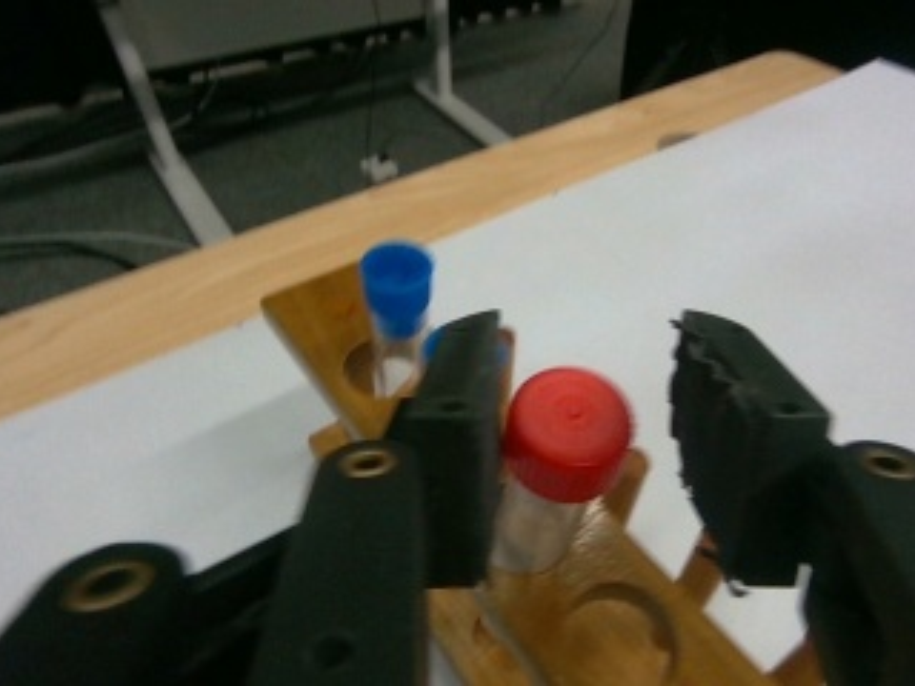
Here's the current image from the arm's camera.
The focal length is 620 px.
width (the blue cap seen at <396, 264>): 0.6 inches
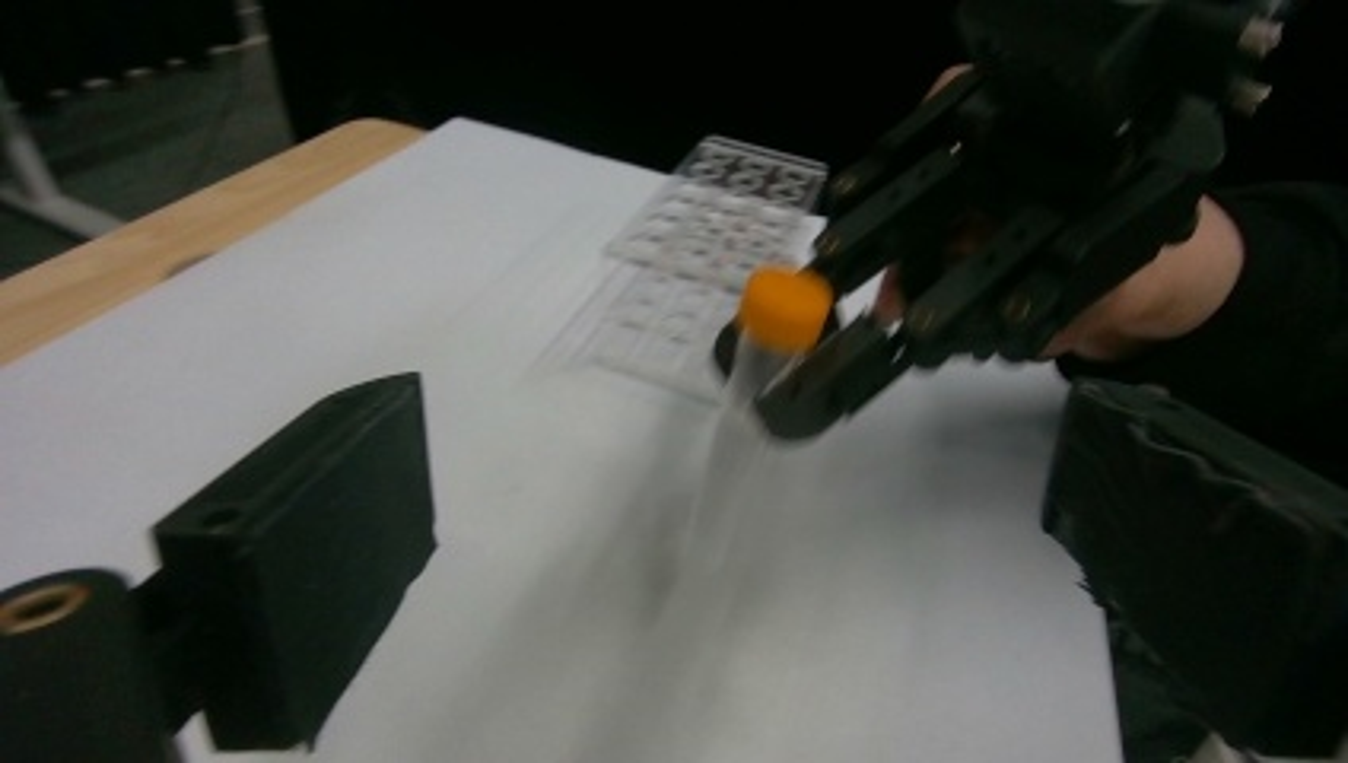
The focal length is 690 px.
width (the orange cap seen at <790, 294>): 0.8 inches
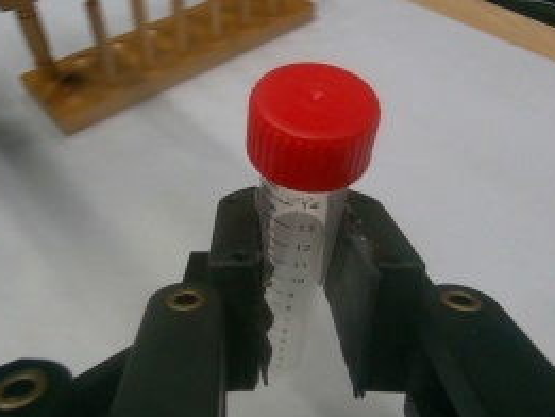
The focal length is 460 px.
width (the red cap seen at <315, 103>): 0.7 inches
